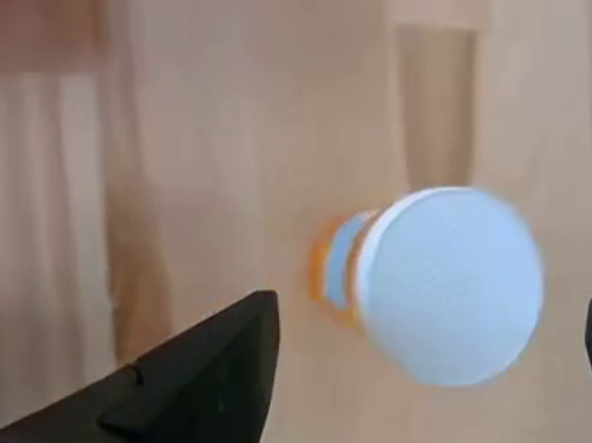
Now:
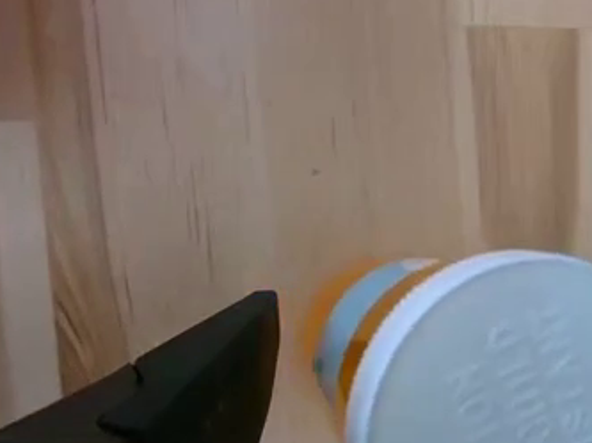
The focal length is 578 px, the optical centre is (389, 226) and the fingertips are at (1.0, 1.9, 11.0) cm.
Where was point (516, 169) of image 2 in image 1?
[431, 136]
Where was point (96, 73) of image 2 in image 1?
[137, 46]
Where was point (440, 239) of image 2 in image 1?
[377, 189]
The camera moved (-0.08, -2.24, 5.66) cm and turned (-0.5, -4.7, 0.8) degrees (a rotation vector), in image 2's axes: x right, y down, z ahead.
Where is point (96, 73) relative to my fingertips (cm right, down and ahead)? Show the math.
Match in image 1: (137, 46)
Lens distortion: small
With the camera's turn undone = (137, 46) rotated by (0.5, 4.7, -0.8) degrees = (189, 49)
Disparity in x = 189 − 96 = 93 px
Pixels from centre = 189 − 389 = -200 px
Depth = (focal length × move right − pixels from centre × move ahead) / disparity = (578 × (-0.08) − (-200) × 5.66) / 93 = (-46.24 − (-1132)) / 93 = 1085.76 / 93 = 11.7 cm
Right of the camera = (x − centre x) × depth / focal length = (96 − 389) × 11.7 / 578 = -5.9 cm
Down from the camera = (y − centre y) × depth / focal length = (73 − 226) × 11.7 / 578 = -3.1 cm
Offset = (right, down, depth) − fingertips = (-5.9, -3.1, 11.7) − (1.0, 1.9, 11.0) = (-6.9, -5.0, 0.7) cm
Between the fingers? no
